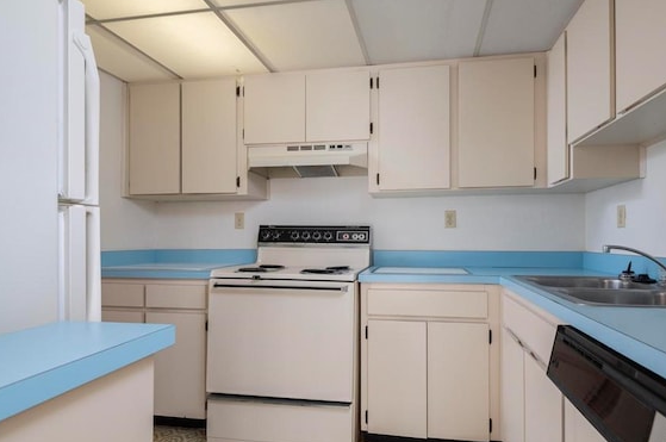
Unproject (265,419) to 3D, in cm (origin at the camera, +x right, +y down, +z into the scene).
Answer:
(-35, 103, 186)

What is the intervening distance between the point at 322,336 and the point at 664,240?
1562mm

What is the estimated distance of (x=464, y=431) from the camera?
1.77 m

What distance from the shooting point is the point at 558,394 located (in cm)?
99

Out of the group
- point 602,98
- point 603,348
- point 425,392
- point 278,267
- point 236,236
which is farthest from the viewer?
point 236,236

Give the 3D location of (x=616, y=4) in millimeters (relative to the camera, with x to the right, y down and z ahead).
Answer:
(985, -750, 1236)

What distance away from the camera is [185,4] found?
1.69 m

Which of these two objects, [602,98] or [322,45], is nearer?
[602,98]

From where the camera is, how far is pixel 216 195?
2442 mm

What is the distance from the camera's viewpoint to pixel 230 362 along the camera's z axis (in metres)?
1.93

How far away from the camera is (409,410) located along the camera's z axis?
1.82 m

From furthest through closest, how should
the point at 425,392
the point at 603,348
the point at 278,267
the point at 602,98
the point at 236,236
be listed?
1. the point at 236,236
2. the point at 278,267
3. the point at 425,392
4. the point at 602,98
5. the point at 603,348

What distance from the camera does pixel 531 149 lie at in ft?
6.47

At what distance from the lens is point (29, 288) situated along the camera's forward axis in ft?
3.00

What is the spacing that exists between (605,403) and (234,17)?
1.98m

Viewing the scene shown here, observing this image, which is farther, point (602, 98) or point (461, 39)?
point (461, 39)

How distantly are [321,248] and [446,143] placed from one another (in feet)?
3.30

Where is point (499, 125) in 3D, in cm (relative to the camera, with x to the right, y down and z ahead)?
(94, -53, 201)

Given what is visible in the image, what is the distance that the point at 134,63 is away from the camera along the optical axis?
2.27 metres

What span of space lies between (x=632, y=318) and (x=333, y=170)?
72.0 inches

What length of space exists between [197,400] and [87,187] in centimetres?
145

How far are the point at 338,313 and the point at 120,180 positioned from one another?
1.80m

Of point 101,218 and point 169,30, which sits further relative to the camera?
point 101,218
